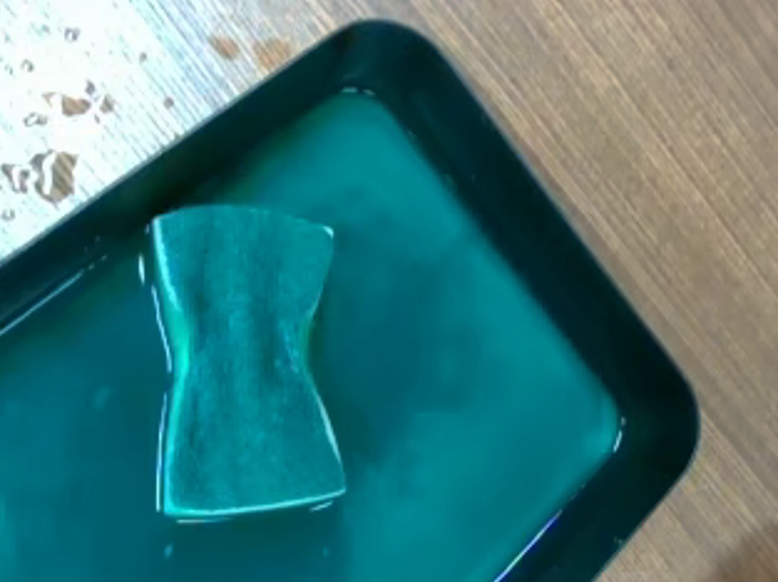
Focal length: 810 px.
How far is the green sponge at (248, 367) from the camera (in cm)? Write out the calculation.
Real size ≈ 8.8 cm
Endpoints: (244, 211), (252, 512)
Size in the image = √((252 − 244)² + (512 − 211)²) = 301 px
Depth = focal length × real size ÷ size in the image = 810 × 8.8 ÷ 301 = 23.7 cm
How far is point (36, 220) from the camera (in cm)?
24.4
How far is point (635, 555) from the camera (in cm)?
32.2
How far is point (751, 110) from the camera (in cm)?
37.2
